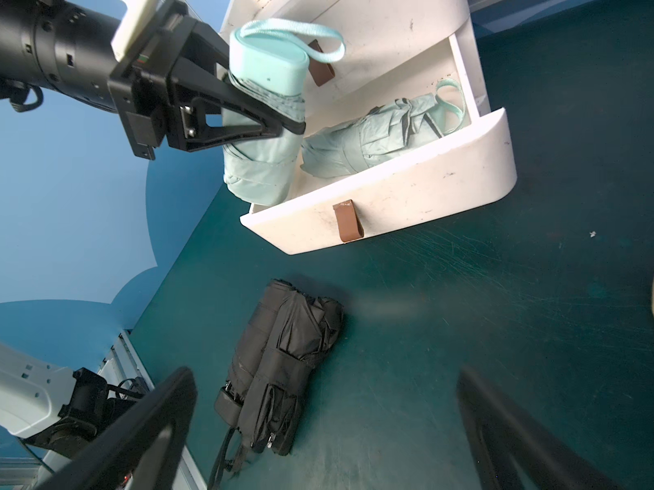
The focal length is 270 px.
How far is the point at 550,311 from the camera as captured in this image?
0.813 feet

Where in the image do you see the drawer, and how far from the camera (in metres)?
[415,191], 0.249 metres

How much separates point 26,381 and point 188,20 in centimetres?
45.2

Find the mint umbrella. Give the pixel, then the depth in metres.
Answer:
[262, 170], 0.269 metres

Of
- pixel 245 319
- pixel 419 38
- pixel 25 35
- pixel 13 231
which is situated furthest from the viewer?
pixel 13 231

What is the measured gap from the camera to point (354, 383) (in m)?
0.314

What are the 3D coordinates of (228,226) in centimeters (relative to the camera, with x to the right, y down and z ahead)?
(-24.8, -4.7, 68.3)

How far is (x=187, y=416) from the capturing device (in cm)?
9.6

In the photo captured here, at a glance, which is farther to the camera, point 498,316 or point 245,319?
point 245,319

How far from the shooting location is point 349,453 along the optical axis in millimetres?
284

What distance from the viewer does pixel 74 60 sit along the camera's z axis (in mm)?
182

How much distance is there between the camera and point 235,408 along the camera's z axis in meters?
0.350

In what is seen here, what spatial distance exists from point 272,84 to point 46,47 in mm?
154

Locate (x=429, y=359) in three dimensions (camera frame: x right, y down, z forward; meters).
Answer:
(0.102, 0.105, 0.283)

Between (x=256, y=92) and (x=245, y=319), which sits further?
(x=245, y=319)

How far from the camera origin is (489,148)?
0.681 feet

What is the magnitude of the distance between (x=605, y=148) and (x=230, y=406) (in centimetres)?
49.9

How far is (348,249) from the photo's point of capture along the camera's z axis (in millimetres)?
412

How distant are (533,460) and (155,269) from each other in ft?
2.829
